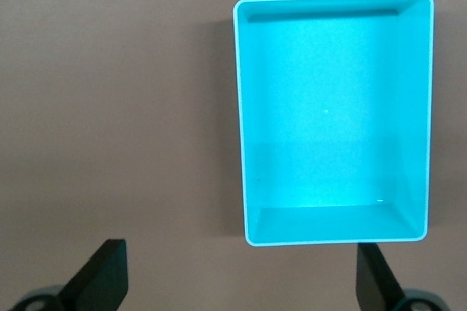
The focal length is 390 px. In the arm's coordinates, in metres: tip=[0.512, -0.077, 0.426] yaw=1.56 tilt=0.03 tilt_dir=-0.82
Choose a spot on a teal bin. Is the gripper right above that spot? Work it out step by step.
Teal bin: pixel (335, 68)
Spot straight below the gripper: (267, 109)
Offset right in the picture ≈ 0.099 m
Offset up in the picture ≈ 0.059 m
Picture right, in the arm's axes = (cos(yaw), sin(yaw)) = (cos(1.56), sin(1.56)) = (0.011, 1.000)
Picture up, in the arm's axes = (-sin(yaw), cos(yaw)) = (-1.000, 0.011)
Move = offset right × picture right + offset up × picture up = 0.099 × (0.011, 1.000) + 0.059 × (-1.000, 0.011) = (-0.058, 0.100) m
New position = tip + move = (0.512, -0.077) + (-0.058, 0.100) = (0.454, 0.023) m
Length of the move = √((-0.058)² + 0.100²) = 0.116 m
Lined up (within 0.02 m)? 0.116 ≥ 0.02, so no
